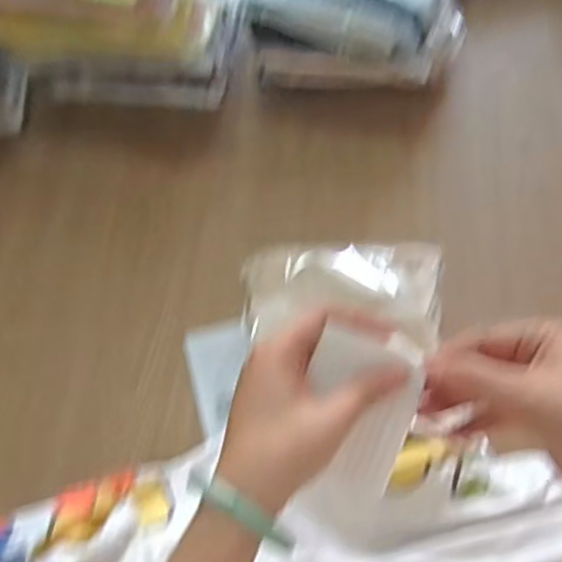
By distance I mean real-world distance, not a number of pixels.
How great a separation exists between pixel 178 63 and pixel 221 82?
12.1cm

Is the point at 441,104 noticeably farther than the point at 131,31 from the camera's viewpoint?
Yes

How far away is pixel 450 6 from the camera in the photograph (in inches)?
32.53

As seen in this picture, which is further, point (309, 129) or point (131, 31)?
point (309, 129)

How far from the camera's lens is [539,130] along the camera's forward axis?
813 mm

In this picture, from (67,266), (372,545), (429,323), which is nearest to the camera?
(372,545)

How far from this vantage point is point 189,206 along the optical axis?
2.600 ft

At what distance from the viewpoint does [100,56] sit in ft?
2.620

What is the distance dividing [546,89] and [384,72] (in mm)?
229

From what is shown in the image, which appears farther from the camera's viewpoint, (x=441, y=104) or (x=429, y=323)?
(x=441, y=104)

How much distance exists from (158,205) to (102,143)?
118mm

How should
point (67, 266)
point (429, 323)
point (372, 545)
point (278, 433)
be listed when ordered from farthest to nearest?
point (67, 266) > point (429, 323) > point (372, 545) > point (278, 433)

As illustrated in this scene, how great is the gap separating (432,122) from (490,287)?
246 mm

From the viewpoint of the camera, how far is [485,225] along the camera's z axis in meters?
0.751

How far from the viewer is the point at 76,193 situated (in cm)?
80.7

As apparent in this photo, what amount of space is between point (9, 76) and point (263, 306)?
1.396 feet

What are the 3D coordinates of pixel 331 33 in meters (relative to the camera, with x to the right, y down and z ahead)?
(0.059, -0.282, 0.739)

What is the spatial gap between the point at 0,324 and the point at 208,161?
0.986 feet

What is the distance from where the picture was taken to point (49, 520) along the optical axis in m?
0.415

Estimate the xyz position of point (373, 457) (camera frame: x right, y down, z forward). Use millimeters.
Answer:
(58, 110, 397)

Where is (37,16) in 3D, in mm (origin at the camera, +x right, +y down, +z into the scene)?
(-267, -295, 756)

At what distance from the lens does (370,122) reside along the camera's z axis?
831 millimetres

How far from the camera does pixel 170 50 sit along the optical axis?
0.733m
